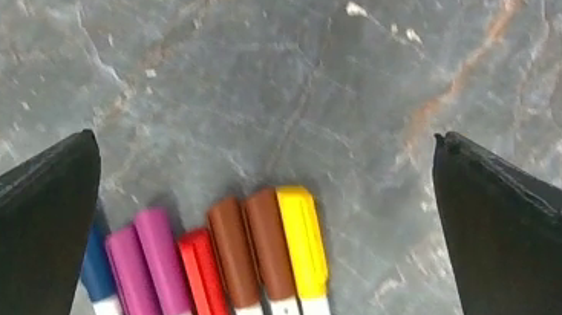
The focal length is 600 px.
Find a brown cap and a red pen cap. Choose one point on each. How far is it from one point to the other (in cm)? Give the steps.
Brown cap: at (265, 230), depth ≈ 22.3 cm
Red pen cap: at (198, 253), depth ≈ 22.4 cm
Offset in the image plane ≈ 2.7 cm
Depth offset = 22.4 − 22.3 = 0.1 cm
Total distance = √(offset in the image plane² + depth offset²) = √(2.7² + 0.1²) = 2.7 cm
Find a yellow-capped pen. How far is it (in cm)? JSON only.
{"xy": [299, 217], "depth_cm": 22.2}
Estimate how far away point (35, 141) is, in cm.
24.5
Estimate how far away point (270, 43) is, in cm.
23.8
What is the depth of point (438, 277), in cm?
22.6
